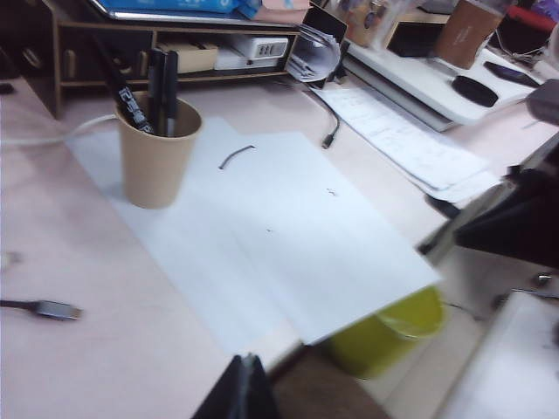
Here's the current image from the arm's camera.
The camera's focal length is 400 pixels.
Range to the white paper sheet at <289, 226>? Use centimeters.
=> 44.5 centimeters.
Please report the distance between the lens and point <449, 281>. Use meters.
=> 1.582 meters.
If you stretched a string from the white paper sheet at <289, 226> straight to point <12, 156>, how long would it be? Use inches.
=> 11.2 inches.
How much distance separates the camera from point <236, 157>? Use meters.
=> 0.509 meters.
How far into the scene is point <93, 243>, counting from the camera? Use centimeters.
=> 34.6 centimeters.
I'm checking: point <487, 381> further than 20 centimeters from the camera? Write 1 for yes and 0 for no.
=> 1
